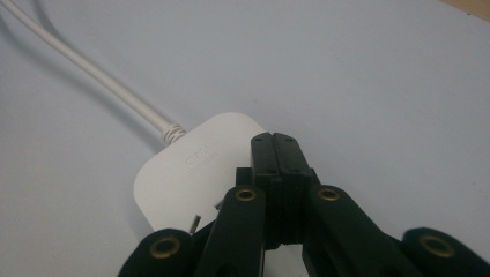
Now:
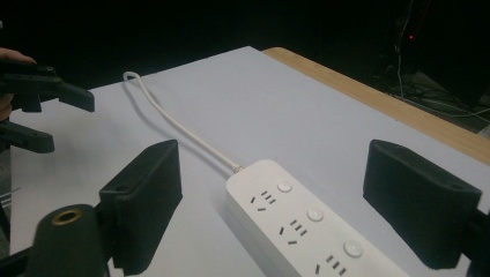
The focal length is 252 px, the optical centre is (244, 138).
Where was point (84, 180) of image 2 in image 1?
out of view
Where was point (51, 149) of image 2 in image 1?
out of view
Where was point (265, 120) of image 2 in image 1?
[235, 26]
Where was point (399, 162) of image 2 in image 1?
on the gripper
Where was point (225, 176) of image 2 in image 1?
[155, 146]
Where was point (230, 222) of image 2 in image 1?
hidden
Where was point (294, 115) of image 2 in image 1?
[287, 15]
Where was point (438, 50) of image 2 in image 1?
out of view
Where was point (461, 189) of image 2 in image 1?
on the gripper
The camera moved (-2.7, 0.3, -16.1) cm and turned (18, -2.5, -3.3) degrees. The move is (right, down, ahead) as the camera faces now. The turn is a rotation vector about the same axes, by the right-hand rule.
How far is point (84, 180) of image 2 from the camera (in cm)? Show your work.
Match in image 1: out of view, so can't triangulate
Depth by eye ~ 30.7 cm
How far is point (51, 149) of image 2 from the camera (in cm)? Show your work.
Match in image 1: out of view, so can't triangulate
Depth by eye ~ 23.9 cm
